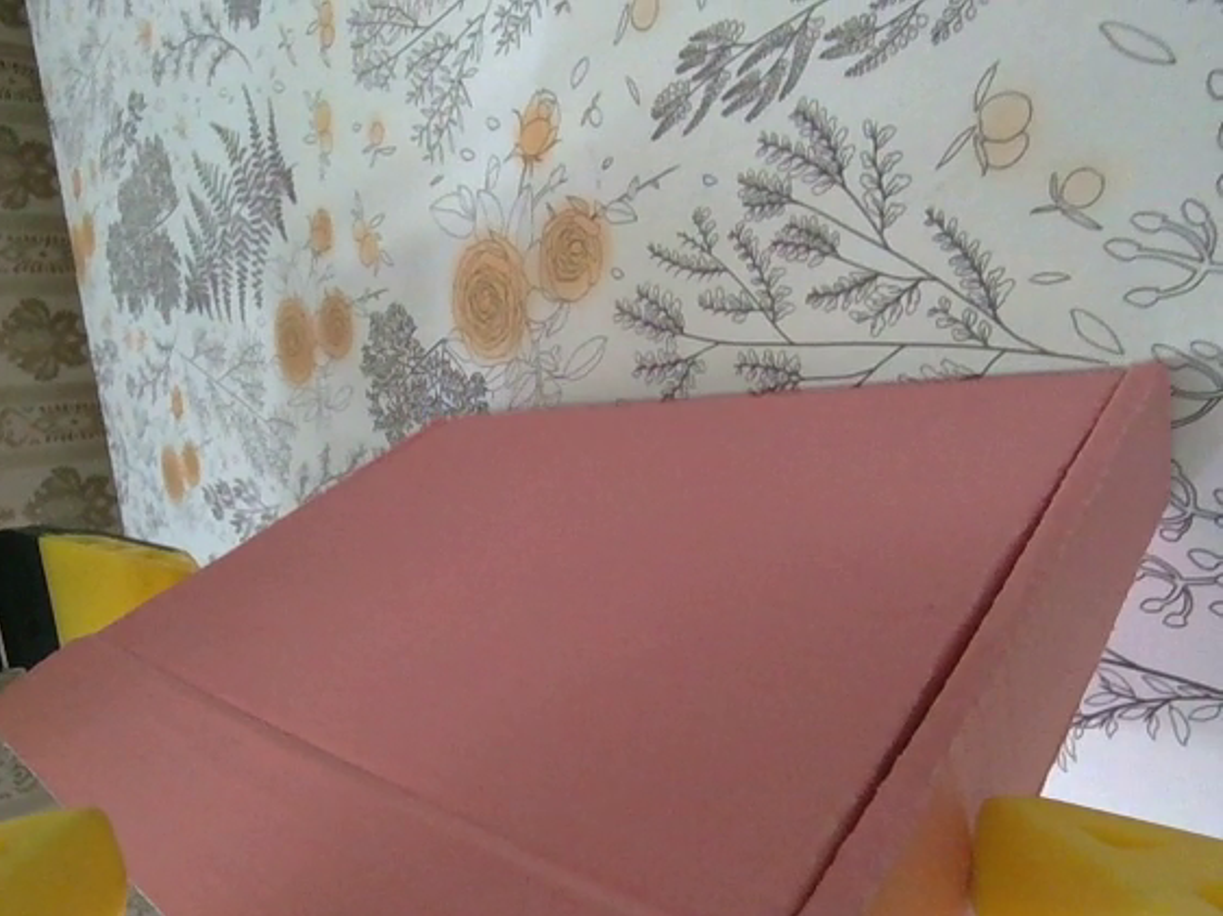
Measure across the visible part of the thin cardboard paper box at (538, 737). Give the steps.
Actual size ≈ 16.4 cm
Opposite edges: (37, 773), (1075, 700)
Size in the image = √((1075 − 37)² + (773 − 700)²) = 1041 px
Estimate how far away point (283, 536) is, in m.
0.220
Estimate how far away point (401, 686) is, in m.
0.129
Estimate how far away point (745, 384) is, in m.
0.213
